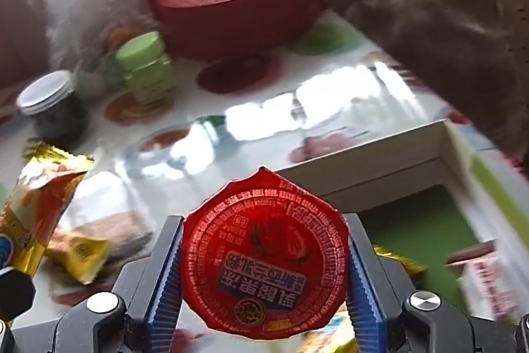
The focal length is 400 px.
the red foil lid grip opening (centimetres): 4
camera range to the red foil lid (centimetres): 10
